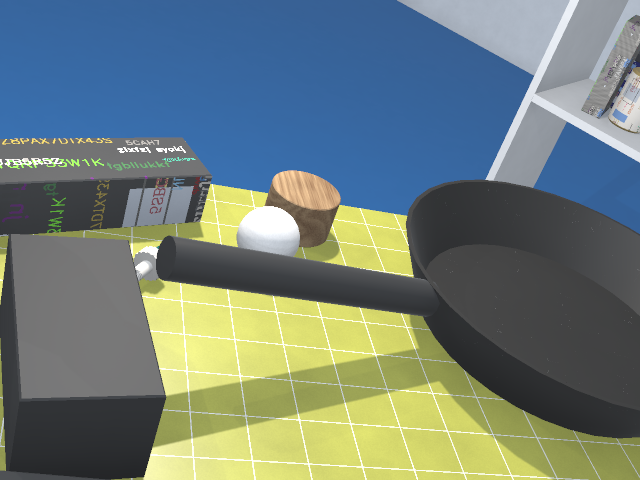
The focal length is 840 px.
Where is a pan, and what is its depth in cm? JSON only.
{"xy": [500, 279], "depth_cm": 60.3}
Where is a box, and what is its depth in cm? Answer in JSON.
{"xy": [76, 359], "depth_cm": 34.8}
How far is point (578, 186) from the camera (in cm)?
298.0
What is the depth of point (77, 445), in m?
0.347
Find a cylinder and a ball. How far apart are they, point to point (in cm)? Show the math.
Cylinder: at (306, 204), depth: about 55.2 cm
Ball: at (269, 231), depth: about 50.8 cm
Gap across the image: about 2.8 cm
Depth gap = 55.2 - 50.8 = 4.4 cm
Distance = sqrt(gap across the image^2 + depth gap^2) = sqrt(2.8^2 + 4.4^2) = 5.2 cm
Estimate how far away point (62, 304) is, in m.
0.373
